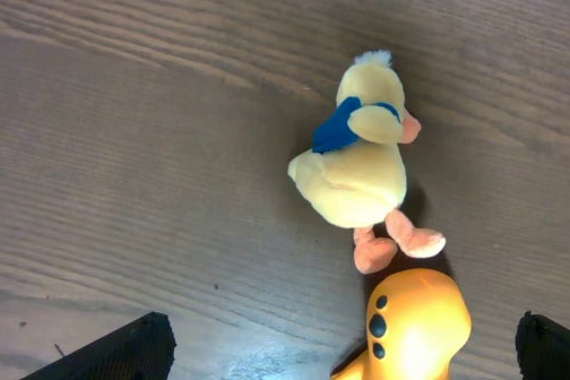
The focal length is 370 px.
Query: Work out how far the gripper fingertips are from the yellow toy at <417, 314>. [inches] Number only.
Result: 5.3
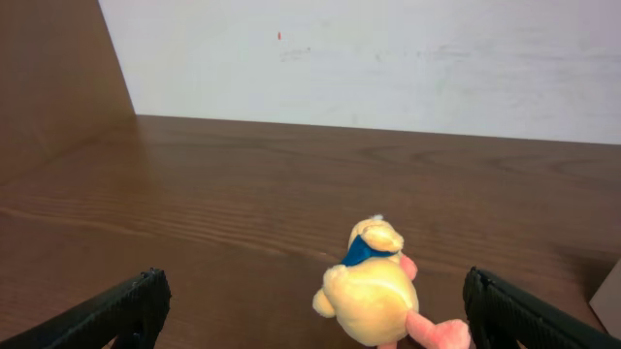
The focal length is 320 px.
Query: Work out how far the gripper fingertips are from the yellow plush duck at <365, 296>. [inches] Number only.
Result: 5.6
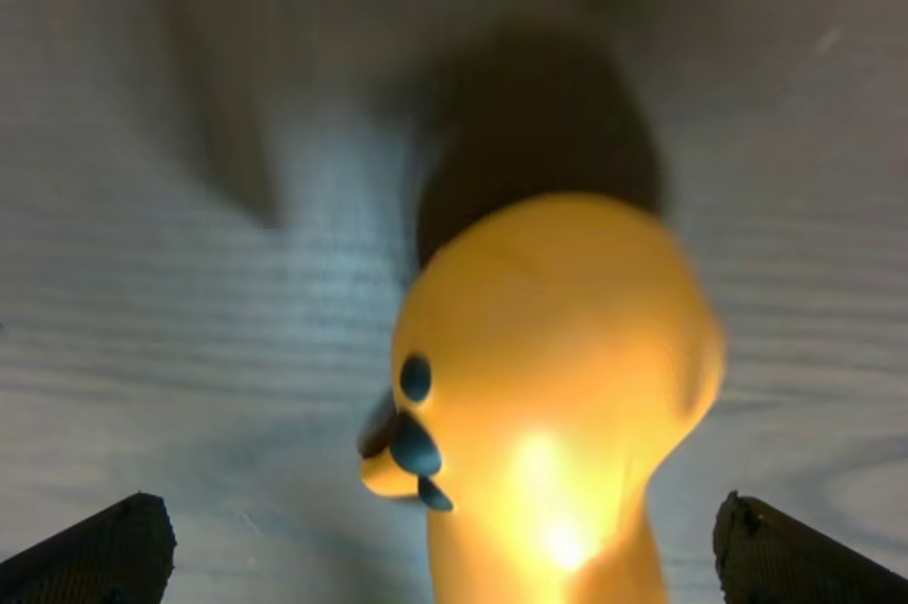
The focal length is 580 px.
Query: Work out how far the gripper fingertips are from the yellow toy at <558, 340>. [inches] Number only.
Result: 1.5
